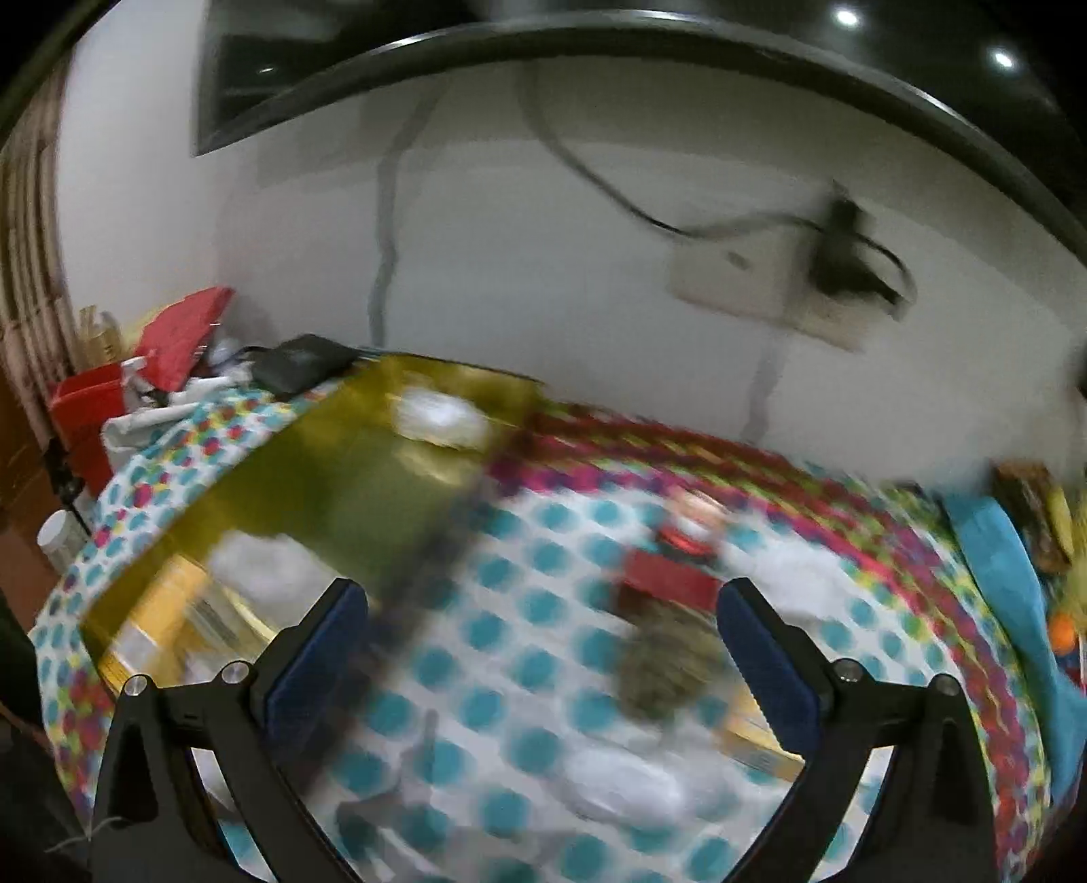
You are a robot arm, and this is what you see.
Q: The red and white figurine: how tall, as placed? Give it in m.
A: 0.046
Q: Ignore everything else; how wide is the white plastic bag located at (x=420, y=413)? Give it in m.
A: 0.039
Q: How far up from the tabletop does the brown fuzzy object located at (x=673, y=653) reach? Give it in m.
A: 0.051
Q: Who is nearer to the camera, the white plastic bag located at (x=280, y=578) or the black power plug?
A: white plastic bag
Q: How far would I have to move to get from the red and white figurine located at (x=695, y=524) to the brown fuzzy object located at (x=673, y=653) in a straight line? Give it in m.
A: 0.087
